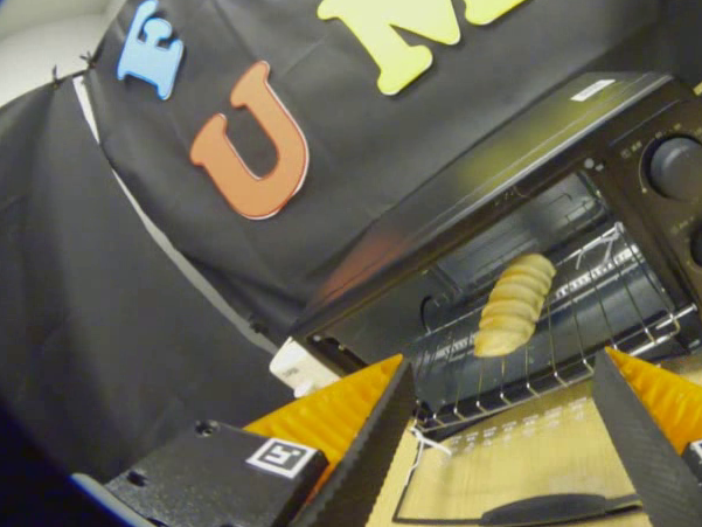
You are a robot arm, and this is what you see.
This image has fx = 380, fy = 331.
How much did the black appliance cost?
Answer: I can't tell its price from a photo.
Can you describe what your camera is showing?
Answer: My gripper is in front of an open toaster oven with a ridged, bread-like item on its rack, and behind it hangs a black cloth with colorful letters.
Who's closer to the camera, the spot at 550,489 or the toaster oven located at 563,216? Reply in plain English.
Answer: Looks like the spot at 550,489.
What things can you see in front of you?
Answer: I can see an open toaster oven, a bread-like item on its wire rack, colorful letters on a black cloth, a light wood surface, and my gripper's black and orange fingers.
